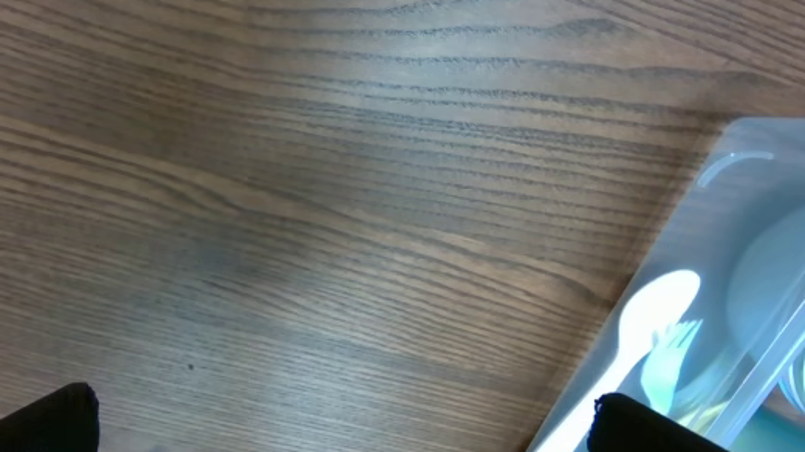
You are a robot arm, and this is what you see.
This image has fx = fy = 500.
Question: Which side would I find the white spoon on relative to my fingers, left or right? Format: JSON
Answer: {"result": "right"}

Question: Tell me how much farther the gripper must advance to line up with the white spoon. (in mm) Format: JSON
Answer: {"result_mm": 153}

